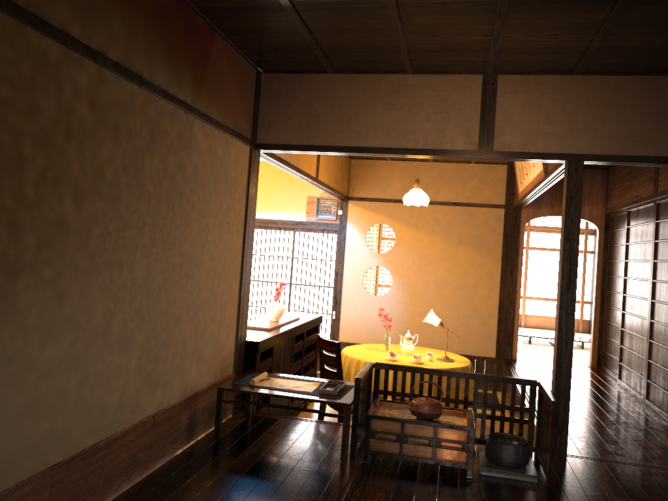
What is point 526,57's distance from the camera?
3.73 meters

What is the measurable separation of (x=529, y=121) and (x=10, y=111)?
3.21 metres

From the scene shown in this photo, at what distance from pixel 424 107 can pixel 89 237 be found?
2.56 meters

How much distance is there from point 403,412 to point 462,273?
4.32m

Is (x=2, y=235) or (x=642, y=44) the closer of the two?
(x=2, y=235)

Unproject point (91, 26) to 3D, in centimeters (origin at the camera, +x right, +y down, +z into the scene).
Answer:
(-102, -87, 243)

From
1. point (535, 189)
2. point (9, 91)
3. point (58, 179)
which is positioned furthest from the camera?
point (535, 189)

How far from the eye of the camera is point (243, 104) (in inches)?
164

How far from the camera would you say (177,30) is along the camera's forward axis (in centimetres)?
315

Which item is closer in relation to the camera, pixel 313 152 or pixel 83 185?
pixel 83 185

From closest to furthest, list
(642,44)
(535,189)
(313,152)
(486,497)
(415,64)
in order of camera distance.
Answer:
(486,497) < (642,44) < (415,64) < (313,152) < (535,189)

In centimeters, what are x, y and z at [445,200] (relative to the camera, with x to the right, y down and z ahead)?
(154, -46, 794)

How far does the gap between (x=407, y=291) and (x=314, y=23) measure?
16.9 ft

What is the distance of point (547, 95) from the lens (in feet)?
13.1

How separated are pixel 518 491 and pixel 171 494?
1889 mm

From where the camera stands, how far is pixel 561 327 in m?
3.91

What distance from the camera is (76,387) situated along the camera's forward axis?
8.18 feet

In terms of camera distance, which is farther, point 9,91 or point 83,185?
point 83,185

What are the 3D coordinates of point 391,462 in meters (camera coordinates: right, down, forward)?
(0.35, 1.41, 3.56)

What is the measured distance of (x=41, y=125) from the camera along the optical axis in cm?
218

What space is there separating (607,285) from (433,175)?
8.72ft

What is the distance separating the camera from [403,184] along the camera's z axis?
8.08 metres

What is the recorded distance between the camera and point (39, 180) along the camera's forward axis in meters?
2.19
